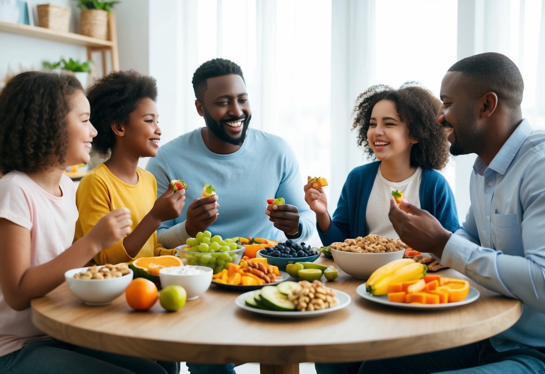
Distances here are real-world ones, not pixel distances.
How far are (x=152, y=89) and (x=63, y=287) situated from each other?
111cm

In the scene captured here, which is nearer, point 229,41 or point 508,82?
point 508,82

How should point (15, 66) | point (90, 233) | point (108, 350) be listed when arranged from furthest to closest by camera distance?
point (15, 66) → point (90, 233) → point (108, 350)

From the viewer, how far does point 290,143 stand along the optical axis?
4129 mm

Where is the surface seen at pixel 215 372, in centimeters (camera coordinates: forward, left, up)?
(199, 22, -71)

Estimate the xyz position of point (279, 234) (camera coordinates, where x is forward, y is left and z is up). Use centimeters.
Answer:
(281, -4, -26)

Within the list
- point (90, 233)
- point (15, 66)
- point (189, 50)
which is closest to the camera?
point (90, 233)

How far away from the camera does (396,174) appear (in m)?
2.46

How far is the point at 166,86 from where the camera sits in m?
4.30

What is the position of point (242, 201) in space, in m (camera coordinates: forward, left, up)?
(2.61, 0.15, -0.07)

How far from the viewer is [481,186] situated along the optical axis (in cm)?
171

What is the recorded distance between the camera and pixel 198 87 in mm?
2719

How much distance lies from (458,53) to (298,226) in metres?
2.00

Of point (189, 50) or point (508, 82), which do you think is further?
point (189, 50)

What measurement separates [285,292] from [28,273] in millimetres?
710

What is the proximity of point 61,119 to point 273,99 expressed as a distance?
8.62 ft

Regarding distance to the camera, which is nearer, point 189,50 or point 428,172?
point 428,172

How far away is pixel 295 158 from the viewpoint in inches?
110

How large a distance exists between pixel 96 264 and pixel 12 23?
2.22 m

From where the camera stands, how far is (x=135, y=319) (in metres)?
1.23

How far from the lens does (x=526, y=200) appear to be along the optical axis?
148cm

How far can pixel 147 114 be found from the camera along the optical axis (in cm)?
228

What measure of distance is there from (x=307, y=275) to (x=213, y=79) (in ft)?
4.69
